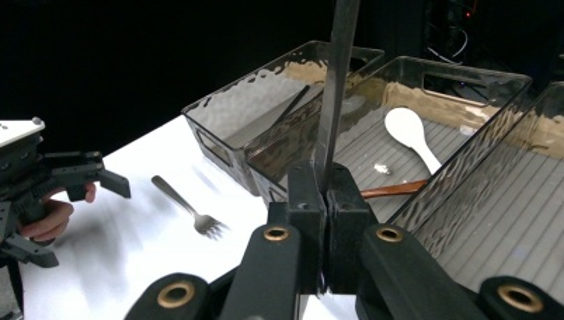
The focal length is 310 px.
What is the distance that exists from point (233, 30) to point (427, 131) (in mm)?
883

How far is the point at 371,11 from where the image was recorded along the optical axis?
1.330m

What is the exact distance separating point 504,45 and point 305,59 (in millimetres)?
1438

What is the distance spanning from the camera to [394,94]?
1.400 ft

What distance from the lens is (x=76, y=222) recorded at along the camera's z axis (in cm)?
42.1

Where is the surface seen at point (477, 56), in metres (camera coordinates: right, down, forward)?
(1.045, -0.551, 1.608)

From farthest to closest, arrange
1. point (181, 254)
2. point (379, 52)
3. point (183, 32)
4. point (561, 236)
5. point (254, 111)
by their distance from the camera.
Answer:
point (183, 32) > point (254, 111) > point (379, 52) > point (181, 254) > point (561, 236)

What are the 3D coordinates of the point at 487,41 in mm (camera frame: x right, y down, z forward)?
(1088, -628, 1595)

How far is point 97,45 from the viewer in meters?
0.839

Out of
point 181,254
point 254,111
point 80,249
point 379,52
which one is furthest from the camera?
point 254,111

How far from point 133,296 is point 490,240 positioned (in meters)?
0.340

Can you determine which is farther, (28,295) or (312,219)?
(28,295)

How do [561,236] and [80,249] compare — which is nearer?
[561,236]

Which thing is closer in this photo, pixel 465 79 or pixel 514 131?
pixel 514 131

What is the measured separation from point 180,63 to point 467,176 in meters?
0.963

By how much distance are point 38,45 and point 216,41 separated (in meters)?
0.496

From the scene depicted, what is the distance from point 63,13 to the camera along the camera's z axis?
0.774 meters

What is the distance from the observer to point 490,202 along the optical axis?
0.287 meters

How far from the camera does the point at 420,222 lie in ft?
0.822

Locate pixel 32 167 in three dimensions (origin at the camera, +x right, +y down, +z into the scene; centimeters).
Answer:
(-26.5, 0.8, 32.4)

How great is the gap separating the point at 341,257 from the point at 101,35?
98.7cm

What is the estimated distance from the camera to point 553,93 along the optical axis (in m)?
0.286

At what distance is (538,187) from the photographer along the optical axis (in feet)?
0.947
